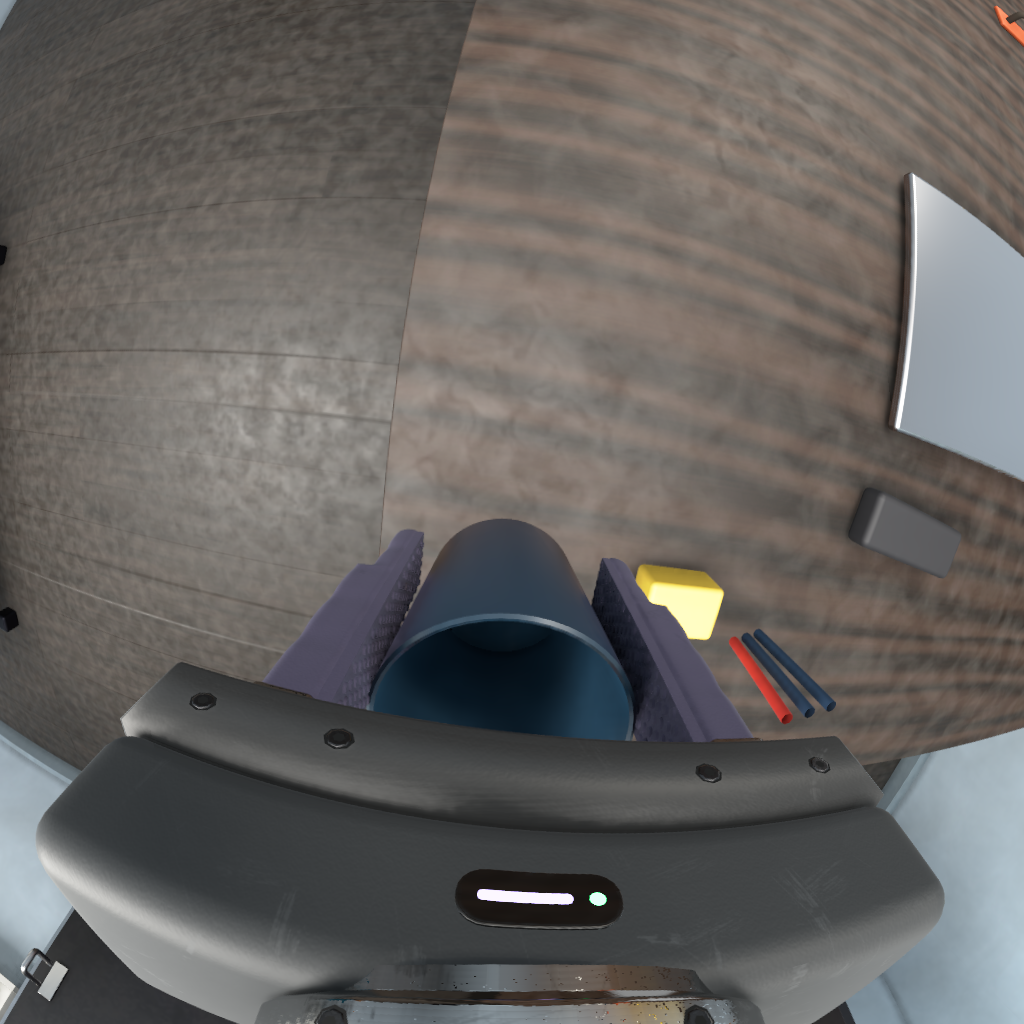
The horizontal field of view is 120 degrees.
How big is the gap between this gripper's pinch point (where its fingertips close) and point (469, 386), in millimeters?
231

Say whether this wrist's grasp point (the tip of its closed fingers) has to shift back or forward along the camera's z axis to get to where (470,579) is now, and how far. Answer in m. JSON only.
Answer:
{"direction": "back", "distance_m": 0.064}

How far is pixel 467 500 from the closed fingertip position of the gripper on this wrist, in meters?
0.219

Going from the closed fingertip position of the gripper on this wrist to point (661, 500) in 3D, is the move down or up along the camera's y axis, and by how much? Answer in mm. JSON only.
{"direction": "up", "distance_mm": 35}

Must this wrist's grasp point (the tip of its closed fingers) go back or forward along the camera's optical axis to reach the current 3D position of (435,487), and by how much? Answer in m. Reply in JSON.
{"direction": "forward", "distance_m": 0.210}

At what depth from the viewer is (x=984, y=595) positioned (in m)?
0.456

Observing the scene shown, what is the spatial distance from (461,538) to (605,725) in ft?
0.310

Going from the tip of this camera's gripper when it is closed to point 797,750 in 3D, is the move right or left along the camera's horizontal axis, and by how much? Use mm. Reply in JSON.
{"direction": "right", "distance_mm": 54}

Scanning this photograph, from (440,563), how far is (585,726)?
0.079 metres

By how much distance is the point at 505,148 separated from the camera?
34.2cm

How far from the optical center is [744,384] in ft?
1.293

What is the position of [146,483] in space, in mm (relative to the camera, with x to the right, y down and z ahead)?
(-1086, -85, 1171)

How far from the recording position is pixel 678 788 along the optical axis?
6.4 centimetres

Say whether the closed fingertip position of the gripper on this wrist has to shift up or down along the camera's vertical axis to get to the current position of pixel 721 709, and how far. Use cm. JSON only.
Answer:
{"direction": "down", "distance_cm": 2.2}

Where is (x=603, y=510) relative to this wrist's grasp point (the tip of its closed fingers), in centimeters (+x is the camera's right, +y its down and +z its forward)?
(8.1, -2.6, 21.6)

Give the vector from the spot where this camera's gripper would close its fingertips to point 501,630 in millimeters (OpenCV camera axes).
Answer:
(-4, 30, 17)

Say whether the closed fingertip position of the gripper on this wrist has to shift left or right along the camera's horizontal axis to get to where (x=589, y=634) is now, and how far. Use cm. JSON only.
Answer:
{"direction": "right", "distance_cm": 2.1}

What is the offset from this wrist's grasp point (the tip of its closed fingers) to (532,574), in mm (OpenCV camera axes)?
(7, -6, -59)

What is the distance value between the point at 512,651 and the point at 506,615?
0.386 feet

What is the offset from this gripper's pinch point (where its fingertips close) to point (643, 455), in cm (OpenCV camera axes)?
(11.5, -7.4, 20.4)
